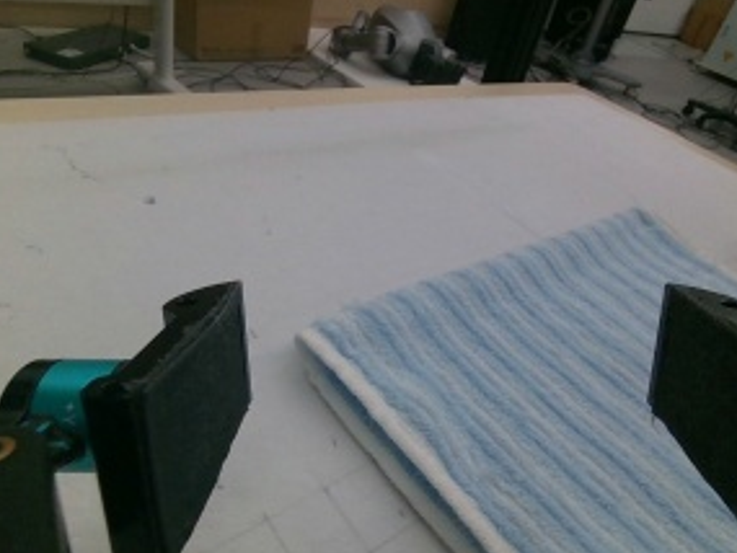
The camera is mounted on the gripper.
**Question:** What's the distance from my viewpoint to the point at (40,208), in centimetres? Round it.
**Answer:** approximately 25 centimetres

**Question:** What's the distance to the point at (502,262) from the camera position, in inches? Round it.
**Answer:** approximately 11 inches

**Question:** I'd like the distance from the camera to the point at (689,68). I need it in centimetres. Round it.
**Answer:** approximately 416 centimetres

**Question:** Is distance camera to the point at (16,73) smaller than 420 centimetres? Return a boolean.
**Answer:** true

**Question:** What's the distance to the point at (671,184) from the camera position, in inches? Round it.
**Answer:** approximately 18 inches

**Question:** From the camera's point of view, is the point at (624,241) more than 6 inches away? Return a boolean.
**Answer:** true

